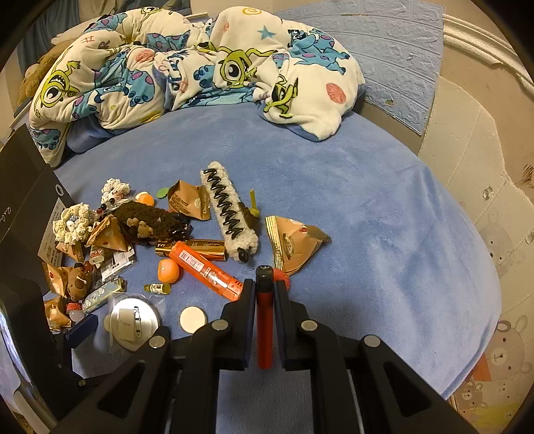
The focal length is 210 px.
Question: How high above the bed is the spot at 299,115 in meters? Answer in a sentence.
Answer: It's 0.03 metres up.

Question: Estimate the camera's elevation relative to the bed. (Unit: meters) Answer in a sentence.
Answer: It's 0.17 metres up.

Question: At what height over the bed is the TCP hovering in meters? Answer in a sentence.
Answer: The drop is 0.05 metres.

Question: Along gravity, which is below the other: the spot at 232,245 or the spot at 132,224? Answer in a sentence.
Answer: It's the spot at 232,245.

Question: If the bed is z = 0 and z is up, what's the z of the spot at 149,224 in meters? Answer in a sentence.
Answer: It's 0.04 metres up.

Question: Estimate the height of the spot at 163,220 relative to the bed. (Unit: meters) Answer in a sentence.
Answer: It's 0.03 metres up.

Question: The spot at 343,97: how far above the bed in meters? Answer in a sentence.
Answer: It's 0.05 metres up.

